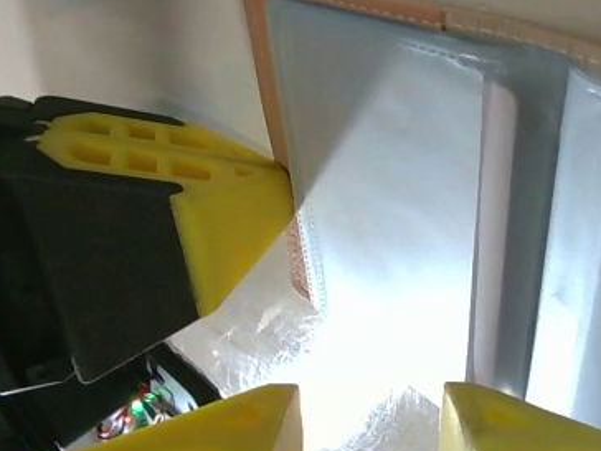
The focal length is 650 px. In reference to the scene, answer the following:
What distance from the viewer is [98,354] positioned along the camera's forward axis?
0.166m

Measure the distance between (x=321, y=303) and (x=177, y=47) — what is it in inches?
3.61

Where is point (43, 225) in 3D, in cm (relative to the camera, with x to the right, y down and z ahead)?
(-5.6, 0.0, 14.7)

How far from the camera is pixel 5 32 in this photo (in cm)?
33.5

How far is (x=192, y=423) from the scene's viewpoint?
0.263 feet

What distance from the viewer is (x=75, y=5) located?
249mm

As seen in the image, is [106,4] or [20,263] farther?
[106,4]

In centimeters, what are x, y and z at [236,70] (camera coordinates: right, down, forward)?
(-1.8, -4.4, 18.2)

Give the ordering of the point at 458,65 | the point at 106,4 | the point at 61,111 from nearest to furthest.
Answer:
the point at 458,65 → the point at 61,111 → the point at 106,4

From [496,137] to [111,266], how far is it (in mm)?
92

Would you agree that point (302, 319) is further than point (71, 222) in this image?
Yes

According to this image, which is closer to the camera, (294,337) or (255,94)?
(255,94)

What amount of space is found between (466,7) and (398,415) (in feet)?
0.454

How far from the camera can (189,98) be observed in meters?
0.214

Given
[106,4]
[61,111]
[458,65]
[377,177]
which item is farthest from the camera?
[106,4]

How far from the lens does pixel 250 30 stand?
0.165 meters

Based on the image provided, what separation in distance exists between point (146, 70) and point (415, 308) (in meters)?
0.129

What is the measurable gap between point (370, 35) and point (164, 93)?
0.116 metres

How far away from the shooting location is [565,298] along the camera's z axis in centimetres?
11.7

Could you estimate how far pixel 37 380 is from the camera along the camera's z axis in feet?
0.567

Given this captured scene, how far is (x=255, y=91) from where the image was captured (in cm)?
18.0

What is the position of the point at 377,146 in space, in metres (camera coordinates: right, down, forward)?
(0.017, -0.017, 0.141)

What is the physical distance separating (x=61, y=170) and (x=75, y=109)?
0.039 m
